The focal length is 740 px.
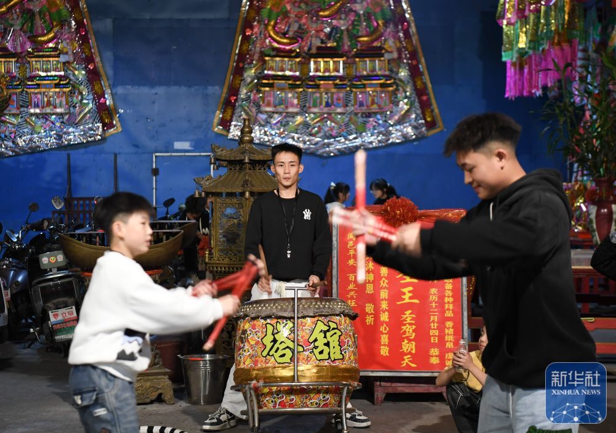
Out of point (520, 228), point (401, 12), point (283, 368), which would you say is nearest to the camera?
point (520, 228)

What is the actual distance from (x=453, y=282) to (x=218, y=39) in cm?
723

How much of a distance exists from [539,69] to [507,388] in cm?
817

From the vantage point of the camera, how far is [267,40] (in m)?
11.5

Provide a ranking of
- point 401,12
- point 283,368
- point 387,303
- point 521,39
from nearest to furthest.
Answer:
point 283,368 < point 387,303 < point 521,39 < point 401,12

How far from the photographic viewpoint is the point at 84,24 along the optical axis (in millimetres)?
11570

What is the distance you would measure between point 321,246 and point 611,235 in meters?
1.84

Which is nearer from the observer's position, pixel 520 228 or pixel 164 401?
pixel 520 228

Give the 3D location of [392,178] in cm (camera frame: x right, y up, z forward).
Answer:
(134, 59, 1172)

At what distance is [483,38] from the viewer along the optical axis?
1166 centimetres

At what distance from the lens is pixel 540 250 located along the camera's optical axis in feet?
7.37

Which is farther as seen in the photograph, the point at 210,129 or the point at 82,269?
the point at 210,129

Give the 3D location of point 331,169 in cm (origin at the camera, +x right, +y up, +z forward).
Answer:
(37, 74, 1168)

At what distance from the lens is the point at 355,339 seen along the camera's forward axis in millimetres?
4719

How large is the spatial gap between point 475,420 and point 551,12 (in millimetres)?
6599

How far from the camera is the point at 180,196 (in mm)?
11719

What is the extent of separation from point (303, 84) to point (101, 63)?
3182mm

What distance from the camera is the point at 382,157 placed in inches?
461

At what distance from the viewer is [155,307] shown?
2.64 m

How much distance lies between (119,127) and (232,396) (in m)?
7.63

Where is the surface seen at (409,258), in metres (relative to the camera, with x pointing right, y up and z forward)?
(0.36, -0.15, 2.59)

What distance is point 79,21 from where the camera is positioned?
1157 centimetres

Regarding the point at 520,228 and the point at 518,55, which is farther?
the point at 518,55
